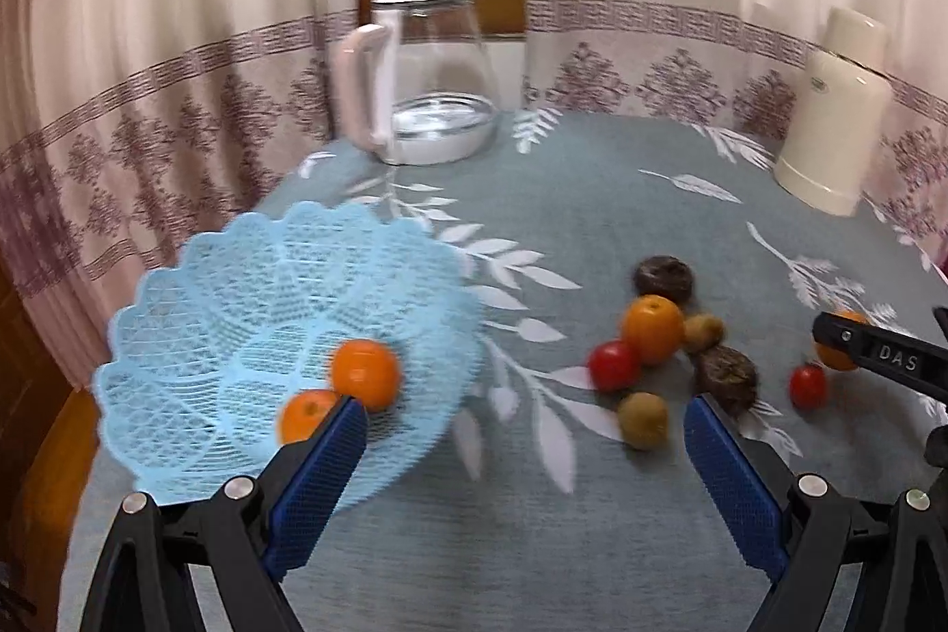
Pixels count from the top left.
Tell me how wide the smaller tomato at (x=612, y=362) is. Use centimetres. Approximately 2.7 centimetres
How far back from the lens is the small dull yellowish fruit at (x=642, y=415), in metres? Approximately 0.187 metres
